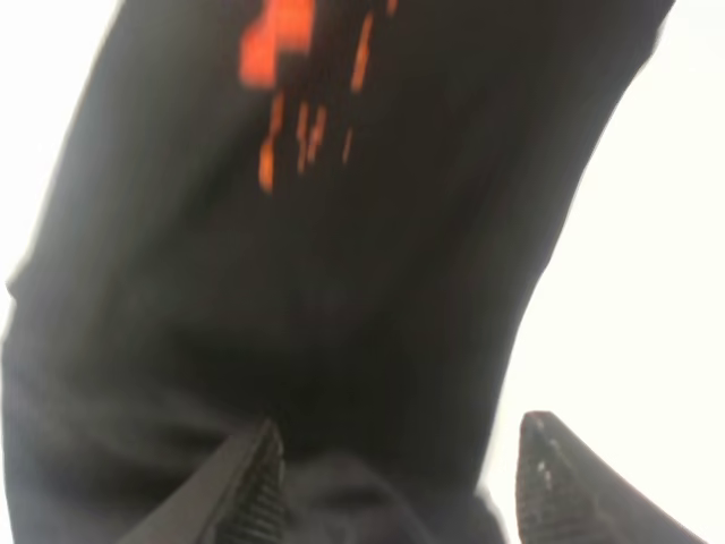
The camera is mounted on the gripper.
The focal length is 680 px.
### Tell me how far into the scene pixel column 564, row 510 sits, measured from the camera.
In camera coordinates, pixel column 564, row 510 has a depth of 3.8in.

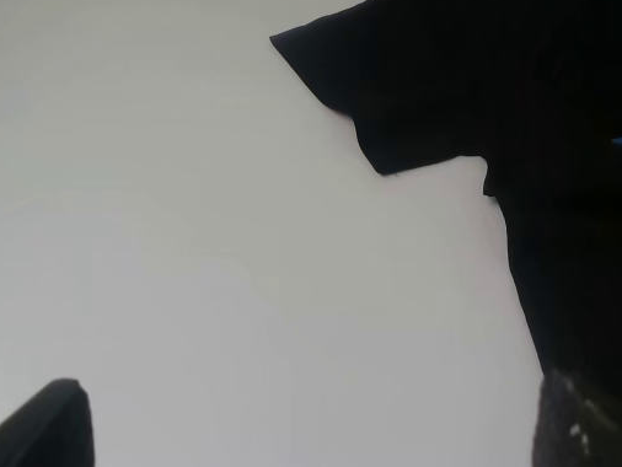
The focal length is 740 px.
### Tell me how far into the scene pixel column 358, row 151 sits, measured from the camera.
In camera coordinates, pixel column 358, row 151 has a depth of 19.1in.

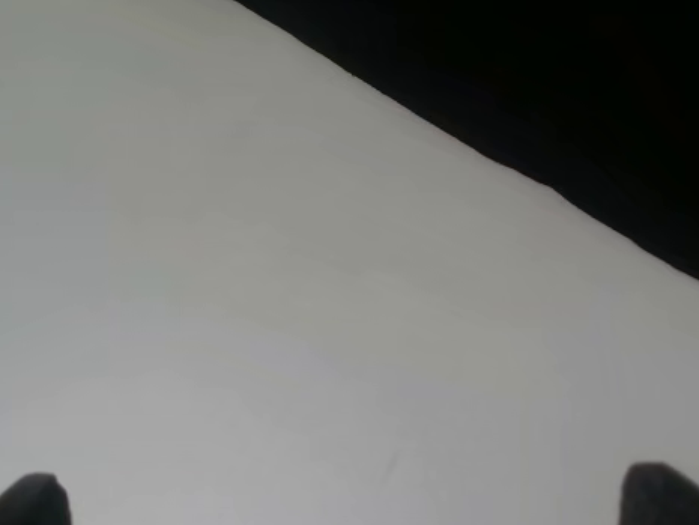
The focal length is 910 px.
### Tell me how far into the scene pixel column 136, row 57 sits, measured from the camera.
In camera coordinates, pixel column 136, row 57 has a depth of 10.6in.

